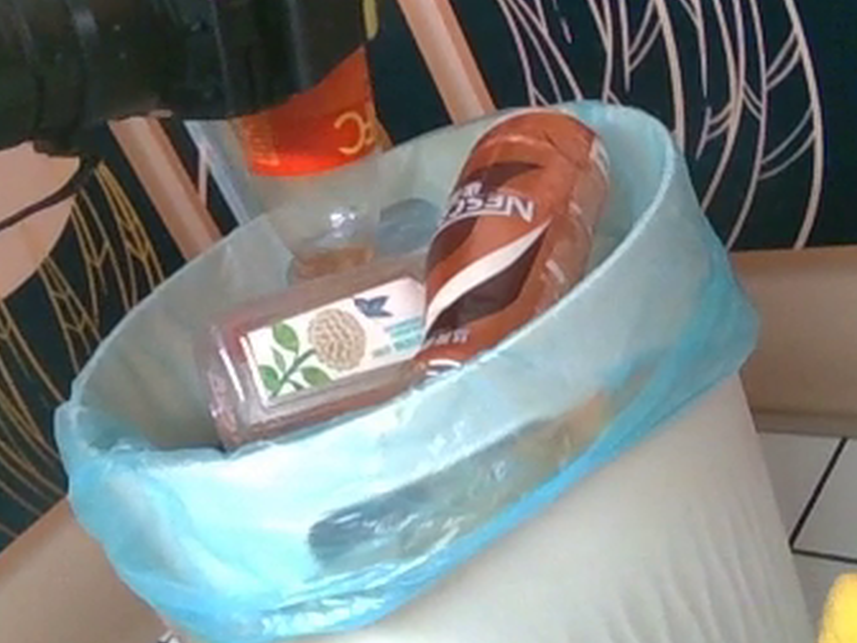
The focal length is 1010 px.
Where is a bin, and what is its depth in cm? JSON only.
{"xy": [511, 590], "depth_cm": 31.2}
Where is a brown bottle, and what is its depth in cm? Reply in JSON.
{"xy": [511, 243], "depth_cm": 34.2}
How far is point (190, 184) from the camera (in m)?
0.90
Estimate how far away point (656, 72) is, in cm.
61.4
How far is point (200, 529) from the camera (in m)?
0.32
